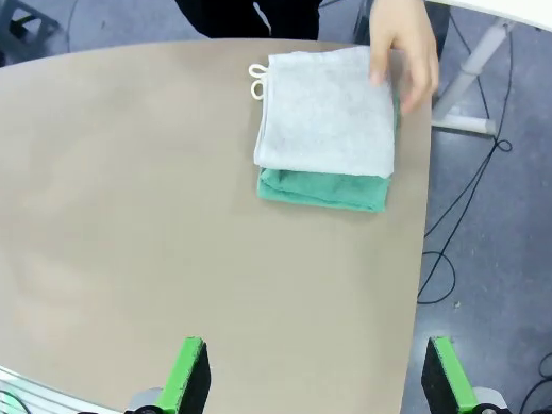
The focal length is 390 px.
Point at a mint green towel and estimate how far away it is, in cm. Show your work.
Pixel: (324, 189)
Edges: (257, 183), (385, 195)
Apparent size = sqrt((385 - 257)**2 + (195 - 183)**2) = 129 px
True size ~ 17.0 cm
Depth = focal length * true size / apparent size = 390 * 17.0 / 129 = 51.4 cm
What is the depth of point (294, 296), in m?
0.519
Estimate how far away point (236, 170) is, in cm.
53.0
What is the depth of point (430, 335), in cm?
137.6
